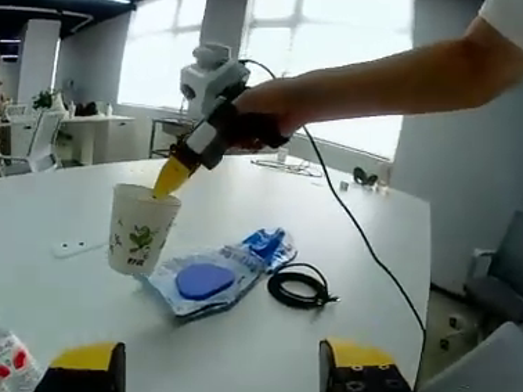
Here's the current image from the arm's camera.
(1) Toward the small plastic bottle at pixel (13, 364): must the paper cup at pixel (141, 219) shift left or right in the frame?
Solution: Left
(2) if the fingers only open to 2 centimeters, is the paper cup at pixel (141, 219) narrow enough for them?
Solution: No
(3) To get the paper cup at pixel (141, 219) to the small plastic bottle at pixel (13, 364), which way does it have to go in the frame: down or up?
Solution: Down
